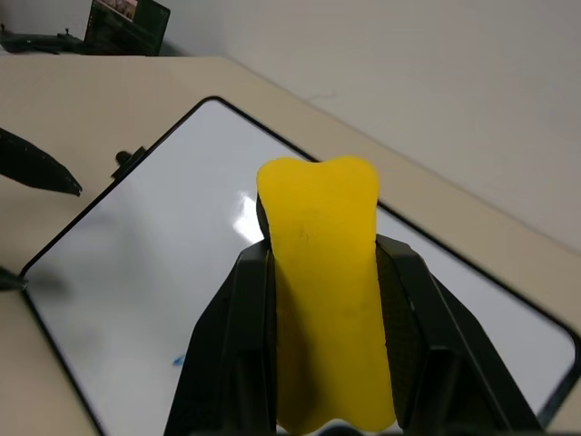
I'm trying to tell which is farther from the camera, pixel (337, 246) or pixel (114, 202). Tell me briefly. Answer: Probably pixel (114, 202).
Range to pixel (513, 223)? In cm, please. Tell me briefly. Answer: Maybe 43.4 centimeters.
From the viewpoint of this shot, is pixel (93, 416) under 39 centimeters away? (Y/N) Answer: Y
What's the depth of pixel (172, 236) in this frame? In cm, please. Tell me briefly. Answer: I'd estimate 24.0 centimeters.
Tell me the distance between the camera and pixel (401, 120). In cm, please. Tell me briefly. Answer: 49.0 centimeters, roughly.
need distance pixel (401, 120) to pixel (172, 236)
In cm, please. Tell me briefly. Answer: Somewhere around 37.3 centimeters.
Report the depth value at pixel (558, 338). In cm, please. Tell me briefly. Answer: About 16.9 centimeters.
